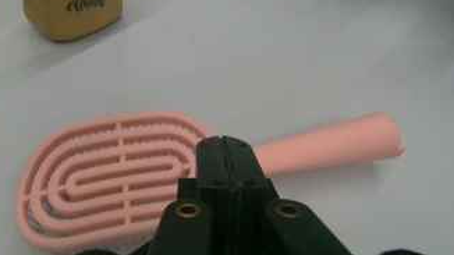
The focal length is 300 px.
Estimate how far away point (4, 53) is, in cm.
25.9
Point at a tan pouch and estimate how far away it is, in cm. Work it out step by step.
Pixel: (71, 4)
Endpoints: (24, 9), (121, 9)
Size in the image = 121 − 24 = 97 px
Actual size ≈ 8.0 cm
Distance from the camera = focal length × actual size ÷ size in the image = 300 × 8.0 ÷ 97 = 24.7 cm
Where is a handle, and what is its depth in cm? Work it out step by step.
Pixel: (354, 141)
Endpoints: (325, 127), (331, 166)
Size in the image = √((331 − 325)² + (166 − 127)²) = 39 px
Actual size ≈ 2.4 cm
Distance from the camera = focal length × actual size ÷ size in the image = 300 × 2.4 ÷ 39 = 18.5 cm
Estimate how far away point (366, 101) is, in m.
0.24
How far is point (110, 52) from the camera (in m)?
0.26
